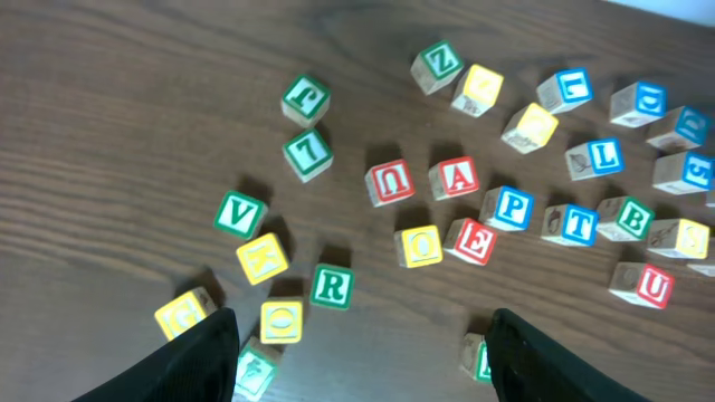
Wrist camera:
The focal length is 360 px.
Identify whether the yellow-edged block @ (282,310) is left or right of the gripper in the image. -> left
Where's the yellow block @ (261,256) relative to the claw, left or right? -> left
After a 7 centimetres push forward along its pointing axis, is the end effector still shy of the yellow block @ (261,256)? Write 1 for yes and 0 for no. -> 1
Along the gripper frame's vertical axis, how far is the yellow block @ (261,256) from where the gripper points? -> down by 8.6 centimetres
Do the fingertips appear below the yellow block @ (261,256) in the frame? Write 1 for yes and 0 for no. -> 1
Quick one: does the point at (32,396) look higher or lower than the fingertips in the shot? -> lower
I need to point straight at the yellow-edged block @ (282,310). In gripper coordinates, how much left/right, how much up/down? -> left by 5.8 centimetres, then down by 12.1 centimetres
